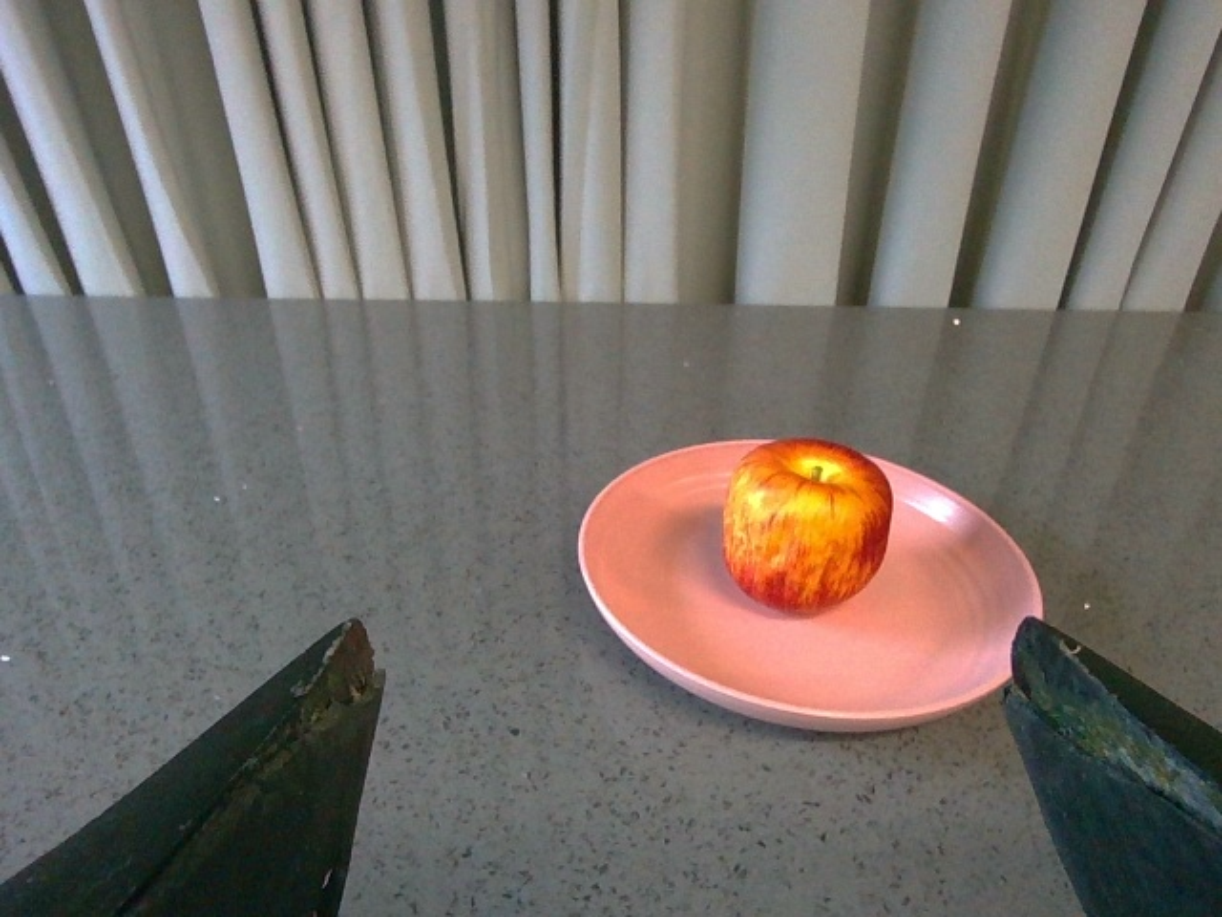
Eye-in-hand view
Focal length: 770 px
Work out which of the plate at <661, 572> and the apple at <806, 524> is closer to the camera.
the apple
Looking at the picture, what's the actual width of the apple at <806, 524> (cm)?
6.5 cm
